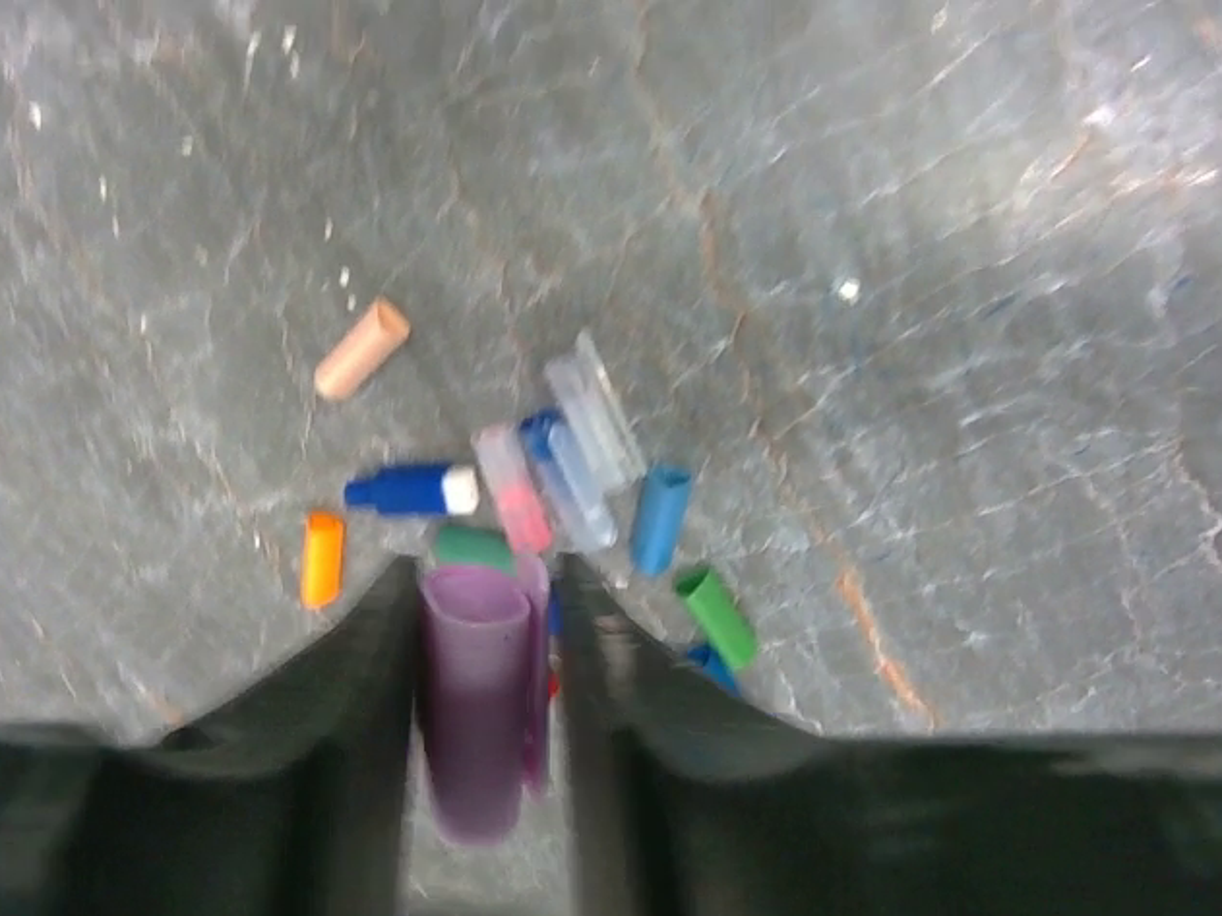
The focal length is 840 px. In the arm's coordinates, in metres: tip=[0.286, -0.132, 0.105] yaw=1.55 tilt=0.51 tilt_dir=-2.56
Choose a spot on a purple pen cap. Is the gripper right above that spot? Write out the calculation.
Purple pen cap: pixel (475, 698)
Spot straight below the gripper: (589, 395)
Offset right in the image ≈ 0.008 m (measured in the arm's xy plane; from this camera angle, the point appears left of the landing spot)
Offset up in the image ≈ -0.001 m
Image right, in the arm's axes = (cos(yaw), sin(yaw)) = (cos(1.55), sin(1.55)) = (0.021, 1.000)
Image up, in the arm's axes = (-sin(yaw), cos(yaw)) = (-1.000, 0.021)
Move = offset right * image right + offset up * image up = 0.008 * (0.021, 1.000) + (-0.001) * (-1.000, 0.021) = (0.001, 0.008) m
Target = tip + move = (0.286, -0.132) + (0.001, 0.008) = (0.287, -0.124) m
Length of the move = sqrt(0.001^2 + 0.008^2) = 0.008 m
Lined up (within 0.02 m)? 0.008 < 0.02, so yes
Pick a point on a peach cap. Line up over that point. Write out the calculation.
Peach cap: pixel (363, 349)
Spot straight below the gripper: (589, 395)
Offset right in the image ≈ -0.063 m
Offset up in the image ≈ 0.008 m
Image right, in the arm's axes = (cos(yaw), sin(yaw)) = (cos(1.55), sin(1.55)) = (0.021, 1.000)
Image up, in the arm's axes = (-sin(yaw), cos(yaw)) = (-1.000, 0.021)
Move = offset right * image right + offset up * image up = -0.063 * (0.021, 1.000) + 0.008 * (-1.000, 0.021) = (-0.009, -0.063) m
Target = tip + move = (0.286, -0.132) + (-0.009, -0.063) = (0.277, -0.195) m
Length of the move = sqrt((-0.009)^2 + (-0.063)^2) = 0.064 m
Already lined up (within 0.02 m)? 0.064 >= 0.02, so no
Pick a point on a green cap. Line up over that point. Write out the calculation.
Green cap: pixel (715, 618)
Spot straight below the gripper: (589, 395)
Offset right in the image ≈ 0.040 m
Offset up in the image ≈ -0.064 m
Image right, in the arm's axes = (cos(yaw), sin(yaw)) = (cos(1.55), sin(1.55)) = (0.021, 1.000)
Image up, in the arm's axes = (-sin(yaw), cos(yaw)) = (-1.000, 0.021)
Move = offset right * image right + offset up * image up = 0.040 * (0.021, 1.000) + (-0.064) * (-1.000, 0.021) = (0.065, 0.039) m
Target = tip + move = (0.286, -0.132) + (0.065, 0.039) = (0.351, -0.093) m
Length of the move = sqrt(0.065^2 + 0.039^2) = 0.076 m
Already lined up (within 0.02 m)? 0.076 >= 0.02, so no
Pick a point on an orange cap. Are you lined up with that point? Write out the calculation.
Orange cap: pixel (324, 558)
Spot straight below the gripper: (589, 395)
Offset right in the image ≈ -0.085 m
Offset up in the image ≈ -0.067 m
Image right, in the arm's axes = (cos(yaw), sin(yaw)) = (cos(1.55), sin(1.55)) = (0.021, 1.000)
Image up, in the arm's axes = (-sin(yaw), cos(yaw)) = (-1.000, 0.021)
Move = offset right * image right + offset up * image up = -0.085 * (0.021, 1.000) + (-0.067) * (-1.000, 0.021) = (0.065, -0.086) m
Target = tip + move = (0.286, -0.132) + (0.065, -0.086) = (0.351, -0.218) m
Length of the move = sqrt(0.065^2 + (-0.086)^2) = 0.108 m
Lined up (within 0.02 m)? 0.108 >= 0.02, so no
